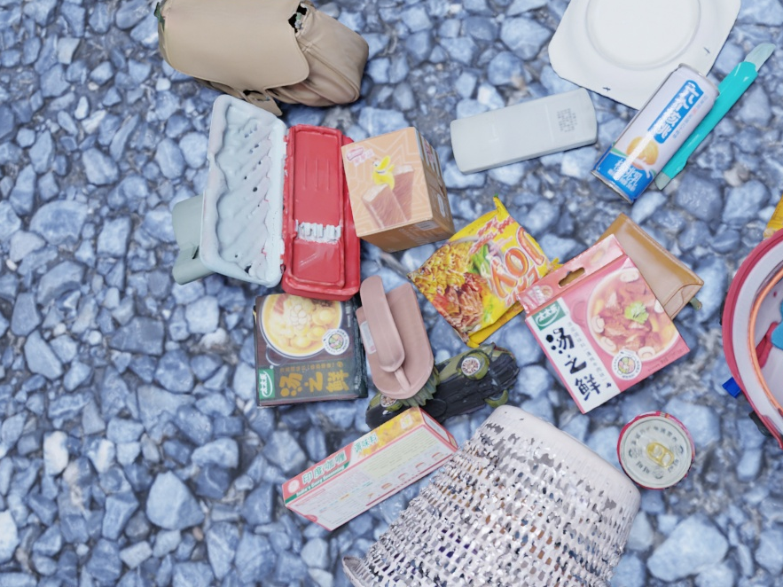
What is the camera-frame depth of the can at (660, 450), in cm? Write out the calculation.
Edges: (655, 410), (655, 489)
Real size across the view ≈ 7.0 cm
Apparent size = 489 - 410 = 79 px
Focal length ≈ 810 px
Depth = focal length × real size / apparent size = 810 × 7.0 / 79 = 71.8 cm
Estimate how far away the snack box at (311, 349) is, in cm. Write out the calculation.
Edges: (255, 349), (363, 350)
Real size across the view ≈ 11.1 cm
Apparent size = √((363 - 255)² + (350 - 349)²) = 108 px
Depth = focal length × real size / apparent size = 810 × 11.1 / 108 = 83.2 cm
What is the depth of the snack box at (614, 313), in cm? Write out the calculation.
Edges: (563, 264), (636, 383)
Real size across the view ≈ 12.8 cm
Apparent size = √((636 - 563)² + (383 - 264)²) = 140 px
Depth = focal length × real size / apparent size = 810 × 12.8 / 140 = 74.1 cm
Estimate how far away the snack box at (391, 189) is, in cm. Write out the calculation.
Edges: (381, 134), (410, 248)
Real size across the view ≈ 11.8 cm
Apparent size = √((410 - 381)² + (248 - 134)²) = 118 px
Depth = focal length × real size / apparent size = 810 × 11.8 / 118 = 81.0 cm
